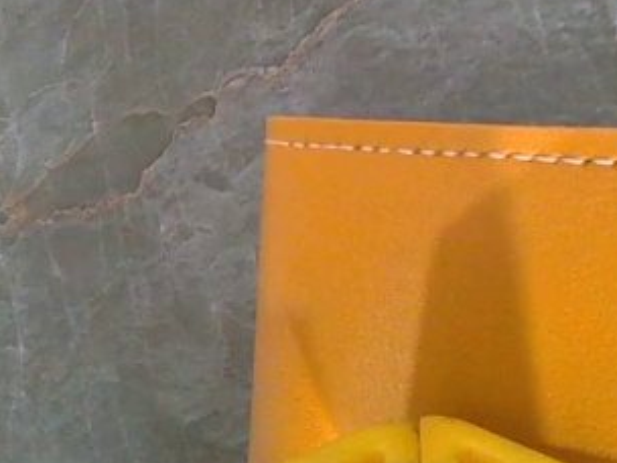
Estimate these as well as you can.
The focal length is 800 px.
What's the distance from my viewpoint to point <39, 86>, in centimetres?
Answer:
Point <39, 86> lies at roughly 19.0 cm from the camera.
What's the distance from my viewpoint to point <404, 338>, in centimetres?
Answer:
Point <404, 338> lies at roughly 9.8 cm from the camera.
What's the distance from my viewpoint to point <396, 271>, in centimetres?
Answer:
Point <396, 271> lies at roughly 9.8 cm from the camera.
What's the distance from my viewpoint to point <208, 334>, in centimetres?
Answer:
Point <208, 334> lies at roughly 15.3 cm from the camera.
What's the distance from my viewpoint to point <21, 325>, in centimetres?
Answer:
Point <21, 325> lies at roughly 19.4 cm from the camera.
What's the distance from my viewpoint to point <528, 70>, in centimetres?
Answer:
Point <528, 70> lies at roughly 10.9 cm from the camera.
